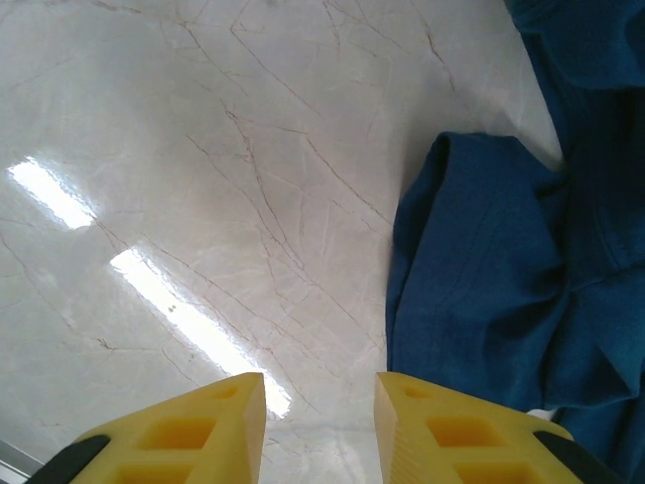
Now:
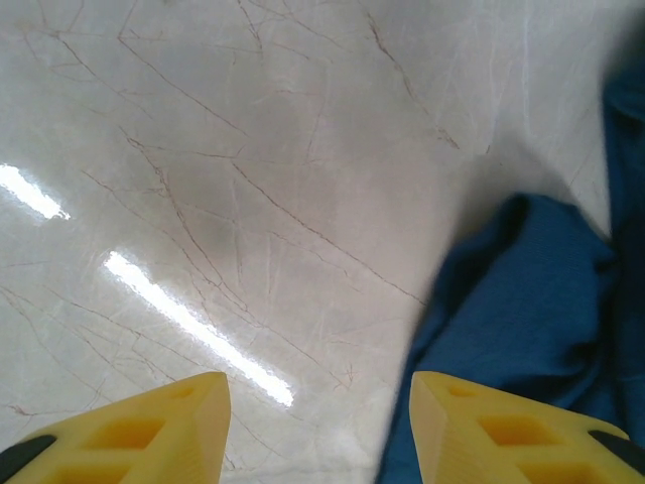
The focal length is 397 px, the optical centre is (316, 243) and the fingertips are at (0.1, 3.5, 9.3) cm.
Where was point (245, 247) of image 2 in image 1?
[308, 212]
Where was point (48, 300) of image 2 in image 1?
[143, 245]
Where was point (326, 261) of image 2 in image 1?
[373, 230]
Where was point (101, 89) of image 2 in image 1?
[211, 69]
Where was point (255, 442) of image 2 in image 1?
[296, 394]
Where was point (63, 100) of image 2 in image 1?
[181, 76]
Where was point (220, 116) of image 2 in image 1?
[300, 98]
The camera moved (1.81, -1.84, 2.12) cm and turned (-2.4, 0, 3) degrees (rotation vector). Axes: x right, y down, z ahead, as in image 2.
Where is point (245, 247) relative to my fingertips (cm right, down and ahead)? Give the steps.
In image 1: (308, 212)
Lens distortion: small
With the camera's turn undone = (308, 212) rotated by (2.4, 0, -3) degrees = (306, 196)
Parallax in x = 306 - 245 = 61 px
Pixels from centre = 306 - 316 = -10 px
Depth = (focal length * move right - pixels from centre * move ahead) / parallax = (397 * 1.81 - (-10) * 2.12) / 61 = (718.57 - (-21.2)) / 61 = 739.77 / 61 = 12.1 cm
Right of the camera = (x - centre x) * depth / focal length = (245 - 316) * 12.1 / 397 = -2.2 cm
Down from the camera = (y - centre y) * depth / focal length = (247 - 243) * 12.1 / 397 = 0.1 cm
From the fingertips = (right, down, depth) - fingertips = (-2.2, 0.1, 12.1) - (0.1, 3.5, 9.3) = (-2.3, -3.4, 2.8) cm
If I closed now, would that point be between the fingertips? no
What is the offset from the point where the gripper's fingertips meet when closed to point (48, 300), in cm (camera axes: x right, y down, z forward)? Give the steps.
In image 1: (143, 245)
Lens distortion: small
With the camera's turn undone = (143, 245) rotated by (2.4, 0, -3) degrees = (143, 237)
Parallax in x = 143 - 48 = 95 px
Pixels from centre = 143 - 316 = -173 px
Depth = (focal length * move right - pixels from centre * move ahead) / parallax = (397 * 1.81 - (-173) * 2.12) / 95 = (718.57 - (-366.76)) / 95 = 1085.33 / 95 = 11.4 cm
Right of the camera = (x - centre x) * depth / focal length = (48 - 316) * 11.4 / 397 = -7.7 cm
Down from the camera = (y - centre y) * depth / focal length = (300 - 243) * 11.4 / 397 = 1.6 cm
From the fingertips = (right, down, depth) - fingertips = (-7.7, 1.6, 11.4) - (0.1, 3.5, 9.3) = (-7.8, -1.9, 2.1) cm
If I closed now, would that point be between the fingertips? no
